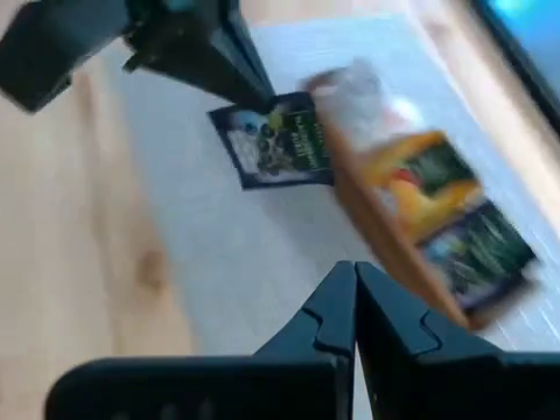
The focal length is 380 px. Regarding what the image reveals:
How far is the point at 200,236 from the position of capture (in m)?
0.310

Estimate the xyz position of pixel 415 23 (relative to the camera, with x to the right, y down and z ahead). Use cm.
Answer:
(17.7, -24.2, 47.5)

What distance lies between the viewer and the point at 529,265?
272mm

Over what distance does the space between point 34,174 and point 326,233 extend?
0.762 feet

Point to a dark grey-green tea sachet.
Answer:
(275,140)

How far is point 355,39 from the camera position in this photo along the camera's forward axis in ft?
1.446

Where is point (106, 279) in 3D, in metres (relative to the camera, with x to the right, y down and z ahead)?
(-0.122, 0.050, 0.285)

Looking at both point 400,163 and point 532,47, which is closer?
point 400,163

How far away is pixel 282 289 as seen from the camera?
30.0 centimetres

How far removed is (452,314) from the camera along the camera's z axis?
267mm

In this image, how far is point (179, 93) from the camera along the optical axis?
365 mm

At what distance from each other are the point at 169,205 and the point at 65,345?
11.8cm

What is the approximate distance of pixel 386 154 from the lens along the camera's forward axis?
322 millimetres

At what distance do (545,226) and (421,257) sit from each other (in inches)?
7.40

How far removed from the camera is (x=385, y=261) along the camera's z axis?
0.315 metres

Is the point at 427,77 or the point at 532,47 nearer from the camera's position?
the point at 427,77

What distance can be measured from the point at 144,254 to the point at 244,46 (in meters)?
0.169
